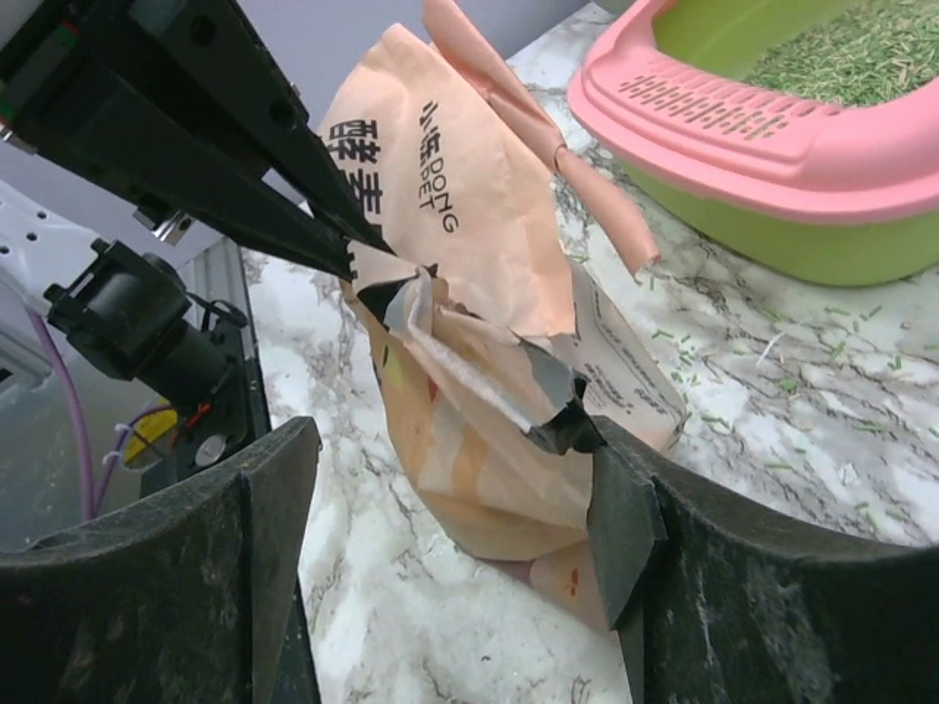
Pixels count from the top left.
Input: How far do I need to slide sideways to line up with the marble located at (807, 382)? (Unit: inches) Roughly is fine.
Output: About 7in right, I think.
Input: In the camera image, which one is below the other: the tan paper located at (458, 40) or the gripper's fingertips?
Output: In the camera image, the gripper's fingertips are below the tan paper located at (458, 40).
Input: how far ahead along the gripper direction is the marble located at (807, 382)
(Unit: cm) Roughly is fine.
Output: 9cm from the fingertips.
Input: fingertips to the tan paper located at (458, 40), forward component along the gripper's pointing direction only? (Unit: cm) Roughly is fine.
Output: It's 17cm.
